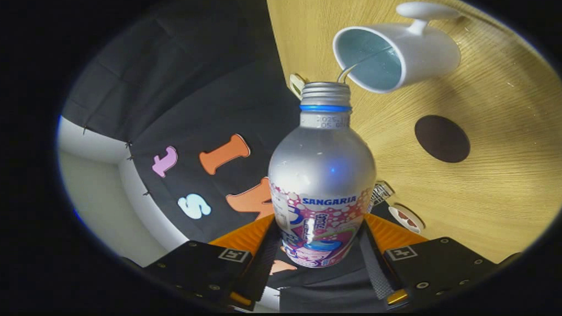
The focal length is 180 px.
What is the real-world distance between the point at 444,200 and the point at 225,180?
75.4cm

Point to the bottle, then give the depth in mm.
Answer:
(321, 184), 79 mm

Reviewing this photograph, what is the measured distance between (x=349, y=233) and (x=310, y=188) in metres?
0.053

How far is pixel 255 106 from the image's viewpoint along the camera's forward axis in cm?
72.3

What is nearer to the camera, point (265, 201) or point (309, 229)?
point (309, 229)

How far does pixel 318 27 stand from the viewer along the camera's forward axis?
0.659 ft

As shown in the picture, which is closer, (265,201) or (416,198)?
(416,198)

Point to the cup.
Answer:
[395, 55]

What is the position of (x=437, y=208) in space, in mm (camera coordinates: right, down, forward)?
(268, 108, 216)

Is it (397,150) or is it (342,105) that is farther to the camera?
(397,150)

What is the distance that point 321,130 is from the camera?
8.5 cm

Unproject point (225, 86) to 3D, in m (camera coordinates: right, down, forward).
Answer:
(-0.259, -0.352, 0.715)

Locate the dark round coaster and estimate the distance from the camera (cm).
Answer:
(442, 139), 13.5 cm

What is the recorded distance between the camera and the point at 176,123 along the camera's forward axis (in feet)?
2.443

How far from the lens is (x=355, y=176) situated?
7.9cm

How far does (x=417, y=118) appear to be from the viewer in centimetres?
15.6

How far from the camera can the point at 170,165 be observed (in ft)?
2.522

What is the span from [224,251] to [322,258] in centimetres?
7.2

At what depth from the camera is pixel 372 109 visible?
0.236 m

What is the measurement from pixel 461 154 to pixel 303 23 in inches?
12.77

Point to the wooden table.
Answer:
(511, 184)
